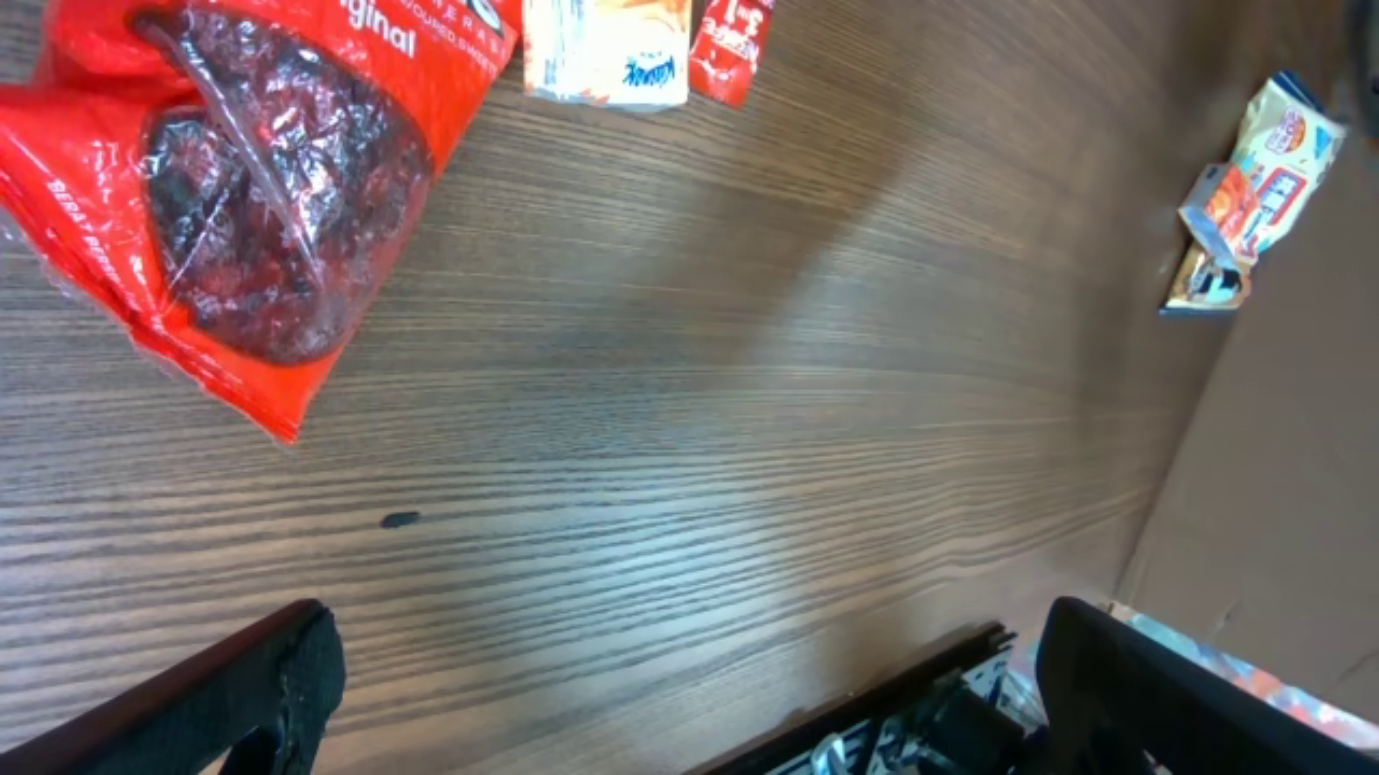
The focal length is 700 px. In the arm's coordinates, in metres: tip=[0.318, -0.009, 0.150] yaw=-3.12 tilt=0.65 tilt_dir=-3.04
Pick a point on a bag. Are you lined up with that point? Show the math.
Bag: pixel (238, 181)
Spot straight below the gripper: (366, 325)
Gap right in the image ≈ -0.029 m
Gap up in the image ≈ 0.050 m
Image right, in the arm's axes = (cos(yaw), sin(yaw)) = (cos(-3.12), sin(-3.12)) = (-1.000, -0.022)
Image up, in the arm's axes = (-sin(yaw), cos(yaw)) = (0.022, -1.000)
Move = gap right · image right + gap up · image up = -0.029 · (-1.000, -0.022) + 0.050 · (0.022, -1.000) = (0.030, -0.049) m
Goal = tip + move = (0.318, -0.009) + (0.030, -0.049) = (0.348, -0.058) m
Distance to move = √(0.030² + (-0.049)²) = 0.057 m
Lined up (within 0.02 m)? 0.057 ≥ 0.02, so no
